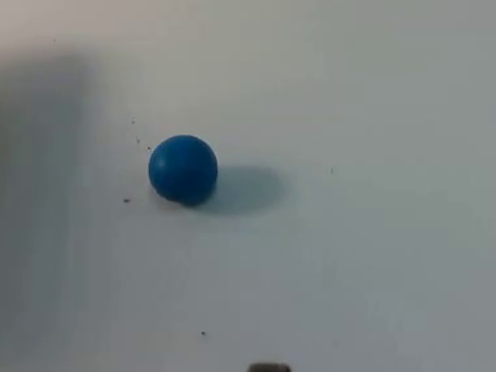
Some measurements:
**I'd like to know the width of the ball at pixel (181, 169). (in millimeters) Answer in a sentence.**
The ball at pixel (181, 169) is approximately 41 millimeters in width.

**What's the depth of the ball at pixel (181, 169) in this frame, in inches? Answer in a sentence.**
The ball at pixel (181, 169) is at a depth of 18.0 inches.

